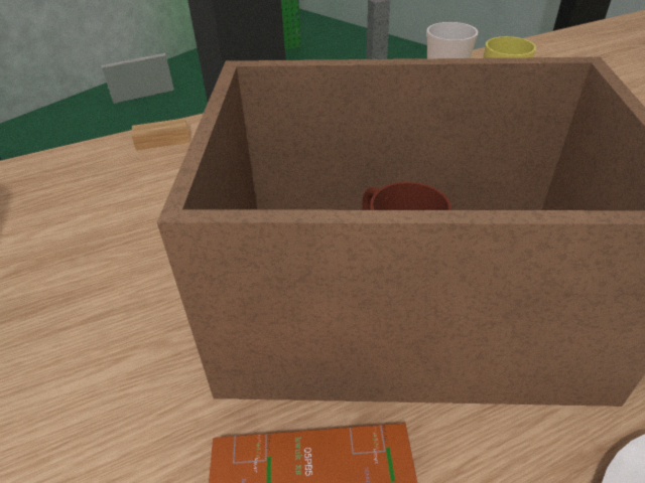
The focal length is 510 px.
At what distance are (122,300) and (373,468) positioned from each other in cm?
34.0

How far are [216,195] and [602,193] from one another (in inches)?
14.06

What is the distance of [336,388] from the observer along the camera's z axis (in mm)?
469

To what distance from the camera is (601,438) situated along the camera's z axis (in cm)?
45.0

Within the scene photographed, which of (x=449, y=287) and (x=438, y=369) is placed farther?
(x=438, y=369)

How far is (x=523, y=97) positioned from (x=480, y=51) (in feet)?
1.986

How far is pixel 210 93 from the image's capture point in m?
2.291

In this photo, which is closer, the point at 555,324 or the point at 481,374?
the point at 555,324

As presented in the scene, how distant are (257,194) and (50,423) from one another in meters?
0.324

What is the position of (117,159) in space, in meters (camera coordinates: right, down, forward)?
(-0.321, -0.129, 0.803)

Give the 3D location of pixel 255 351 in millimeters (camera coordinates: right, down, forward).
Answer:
(-57, 94, 435)

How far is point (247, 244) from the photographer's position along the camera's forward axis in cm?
35.1

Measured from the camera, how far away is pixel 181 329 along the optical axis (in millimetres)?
551

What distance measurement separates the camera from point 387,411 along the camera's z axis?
47.4 centimetres

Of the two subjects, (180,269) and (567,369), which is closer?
(180,269)

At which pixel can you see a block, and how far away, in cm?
(160, 134), 81.4 cm

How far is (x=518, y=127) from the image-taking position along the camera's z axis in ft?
1.825

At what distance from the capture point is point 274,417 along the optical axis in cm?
47.3
